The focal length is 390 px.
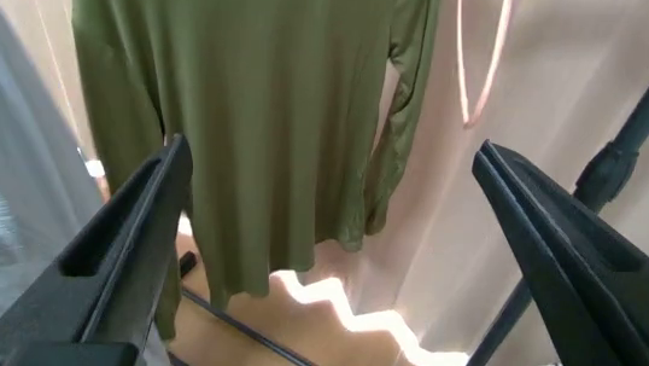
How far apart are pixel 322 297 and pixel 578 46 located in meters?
0.77

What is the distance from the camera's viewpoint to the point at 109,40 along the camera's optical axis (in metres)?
0.40

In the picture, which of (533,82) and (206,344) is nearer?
(533,82)

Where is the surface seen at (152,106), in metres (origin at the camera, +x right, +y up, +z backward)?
(-0.212, 0.094, -0.473)

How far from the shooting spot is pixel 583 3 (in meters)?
0.49

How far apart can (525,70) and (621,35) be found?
110 mm

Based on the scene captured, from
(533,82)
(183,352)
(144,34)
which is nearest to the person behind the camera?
(144,34)

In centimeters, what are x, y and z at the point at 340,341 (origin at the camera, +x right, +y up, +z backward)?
(3.8, -37.9, -96.2)

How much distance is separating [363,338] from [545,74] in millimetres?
705

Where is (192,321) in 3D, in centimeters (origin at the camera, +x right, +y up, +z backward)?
(-32.3, -33.8, -95.8)

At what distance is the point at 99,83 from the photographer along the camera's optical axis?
424 millimetres

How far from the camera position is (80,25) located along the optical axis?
1.249 ft

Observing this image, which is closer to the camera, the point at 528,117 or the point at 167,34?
the point at 167,34

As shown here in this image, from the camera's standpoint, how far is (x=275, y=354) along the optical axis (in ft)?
3.04

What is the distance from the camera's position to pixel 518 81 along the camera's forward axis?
576 millimetres

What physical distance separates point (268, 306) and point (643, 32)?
893 millimetres

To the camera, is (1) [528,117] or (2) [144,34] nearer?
(2) [144,34]

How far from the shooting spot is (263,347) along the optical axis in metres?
0.93

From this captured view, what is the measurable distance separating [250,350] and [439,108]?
0.69 metres

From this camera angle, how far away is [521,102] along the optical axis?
591 millimetres

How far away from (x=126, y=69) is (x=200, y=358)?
711 mm

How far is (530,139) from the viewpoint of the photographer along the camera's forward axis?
24.19 inches

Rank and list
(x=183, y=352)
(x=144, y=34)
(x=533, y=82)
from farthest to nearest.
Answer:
(x=183, y=352) → (x=533, y=82) → (x=144, y=34)
